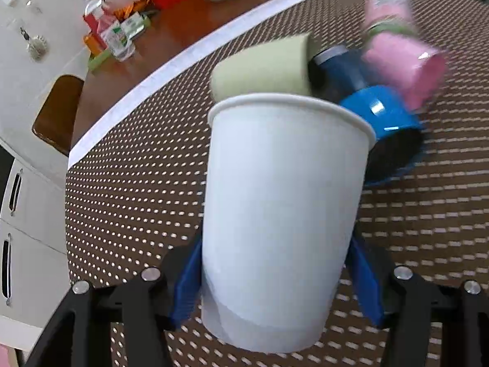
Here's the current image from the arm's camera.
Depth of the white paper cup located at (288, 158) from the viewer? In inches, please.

3.1 inches.

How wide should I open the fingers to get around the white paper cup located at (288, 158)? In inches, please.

2.2 inches.

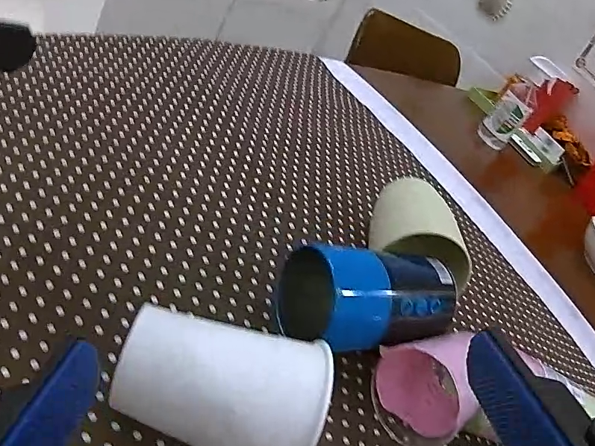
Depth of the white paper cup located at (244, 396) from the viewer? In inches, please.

7.0 inches.

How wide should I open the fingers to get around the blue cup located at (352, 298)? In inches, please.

2.4 inches.

